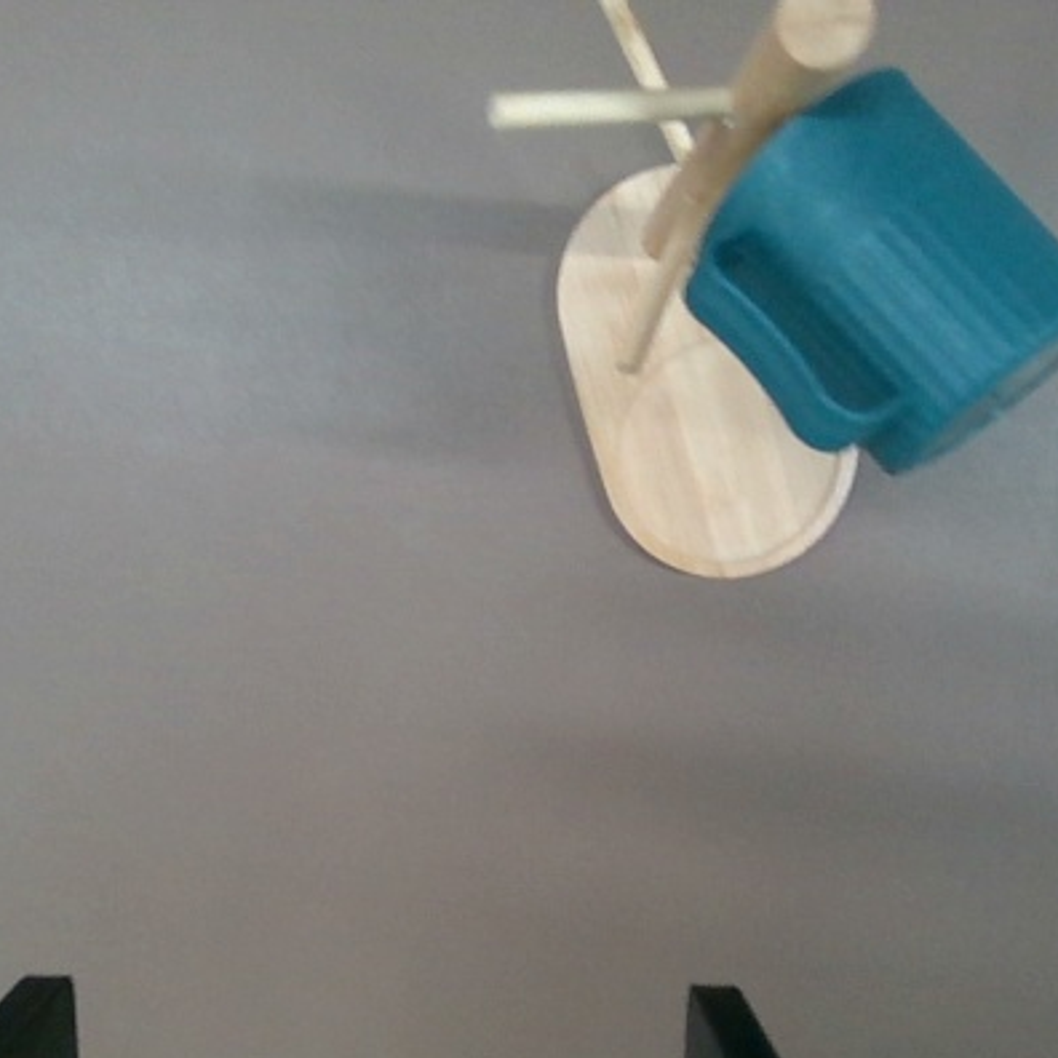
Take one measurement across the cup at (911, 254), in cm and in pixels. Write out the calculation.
Actual span ≈ 8.4 cm
Edge pixels: (766, 389), (996, 177)
Span in the image = sqrt((996 - 766)^2 + (389 - 177)^2) = 313 px
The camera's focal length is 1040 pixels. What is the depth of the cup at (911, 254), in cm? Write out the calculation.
Distance = focal length * actual span / span in the image = 1040 * 8.4 / 313 = 27.9 cm
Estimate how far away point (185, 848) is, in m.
0.627
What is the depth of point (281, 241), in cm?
55.9
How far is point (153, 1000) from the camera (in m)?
0.648
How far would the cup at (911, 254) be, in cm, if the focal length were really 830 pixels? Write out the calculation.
Distance = focal length * actual span / span in the image = 830 * 8.4 / 313 = 22.3 cm
